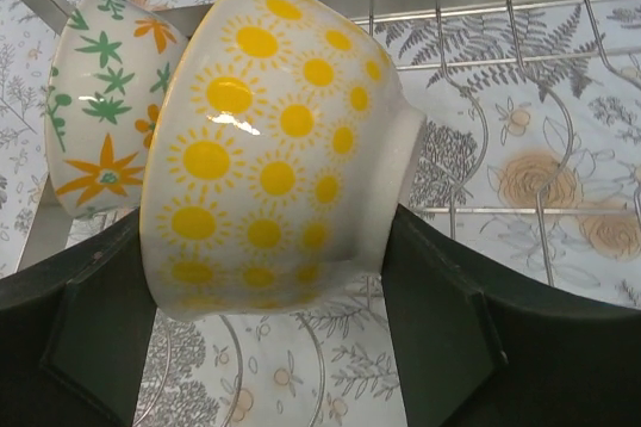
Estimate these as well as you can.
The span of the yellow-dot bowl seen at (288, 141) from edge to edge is 0.064m.
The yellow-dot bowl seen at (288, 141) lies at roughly 0.110m from the camera.
